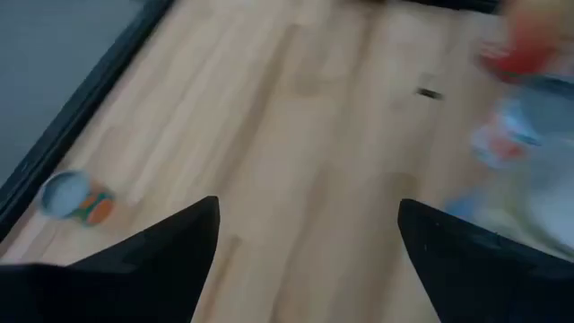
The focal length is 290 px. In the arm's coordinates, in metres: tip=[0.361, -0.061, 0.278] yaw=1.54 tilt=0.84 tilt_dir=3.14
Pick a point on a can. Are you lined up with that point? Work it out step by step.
Can: pixel (76, 197)
Spot straight below the gripper: (305, 288)
Gap right in the picture ≈ -0.289 m
Gap up in the picture ≈ 0.100 m
Picture right, in the arm's axes = (cos(yaw), sin(yaw)) = (cos(1.54), sin(1.54)) = (0.031, 1.000)
Picture up, in the arm's axes = (-sin(yaw), cos(yaw)) = (-1.000, 0.031)
Move = gap right × picture right + gap up × picture up = -0.289 × (0.031, 1.000) + 0.100 × (-1.000, 0.031) = (-0.109, -0.286) m
Target = tip + move = (0.361, -0.061) + (-0.109, -0.286) = (0.252, -0.347) m
Distance to move = √((-0.109)² + (-0.286)²) = 0.306 m
Lined up (within 0.02 m)? 0.306 ≥ 0.02, so no
